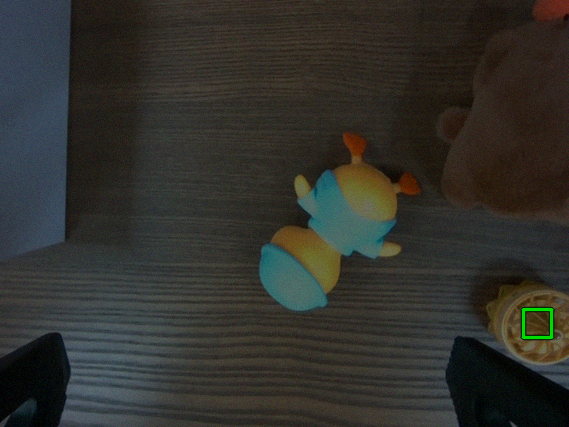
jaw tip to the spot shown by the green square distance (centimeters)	23.1
